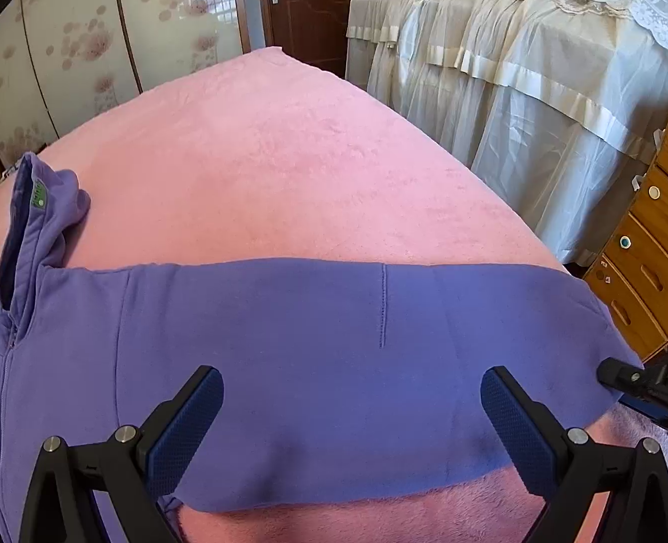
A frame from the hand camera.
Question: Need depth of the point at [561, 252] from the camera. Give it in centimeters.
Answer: 71.2

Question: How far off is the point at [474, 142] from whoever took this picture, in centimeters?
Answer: 81.9

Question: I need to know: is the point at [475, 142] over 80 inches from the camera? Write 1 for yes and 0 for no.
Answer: 0

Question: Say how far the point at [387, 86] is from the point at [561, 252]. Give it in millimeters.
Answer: 899

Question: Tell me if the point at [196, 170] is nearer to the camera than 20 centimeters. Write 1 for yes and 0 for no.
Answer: 0

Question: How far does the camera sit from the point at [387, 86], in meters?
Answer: 1.079

